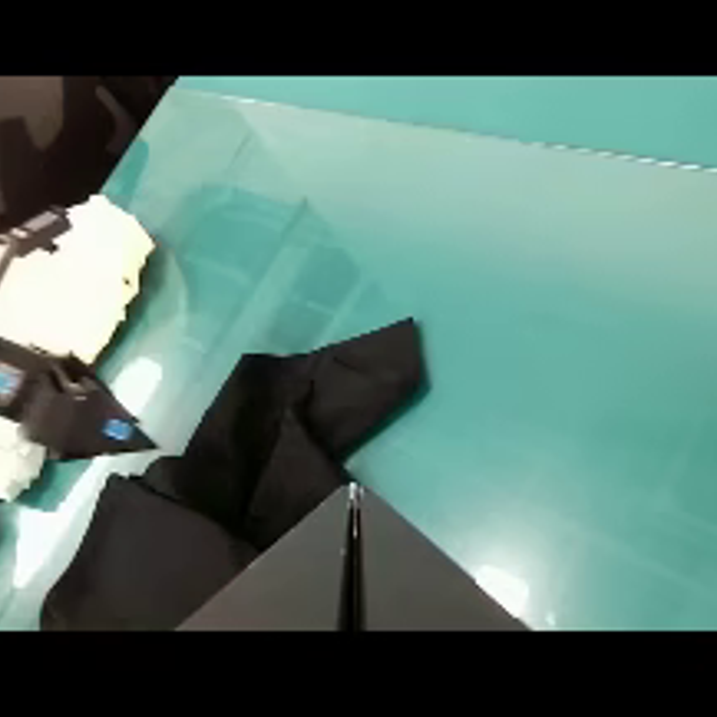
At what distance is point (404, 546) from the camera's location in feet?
0.435

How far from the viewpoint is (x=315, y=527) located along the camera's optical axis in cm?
14.0

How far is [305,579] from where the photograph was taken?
0.384ft

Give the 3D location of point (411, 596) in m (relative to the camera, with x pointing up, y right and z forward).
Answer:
(-0.036, 0.008, 0.113)

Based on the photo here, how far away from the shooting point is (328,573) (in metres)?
0.121

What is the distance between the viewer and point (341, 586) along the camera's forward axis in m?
0.122

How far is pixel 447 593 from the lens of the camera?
0.115 m

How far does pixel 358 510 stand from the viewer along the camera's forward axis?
150mm

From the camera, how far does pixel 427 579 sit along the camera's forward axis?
0.120 m

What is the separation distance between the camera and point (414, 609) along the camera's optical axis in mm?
109
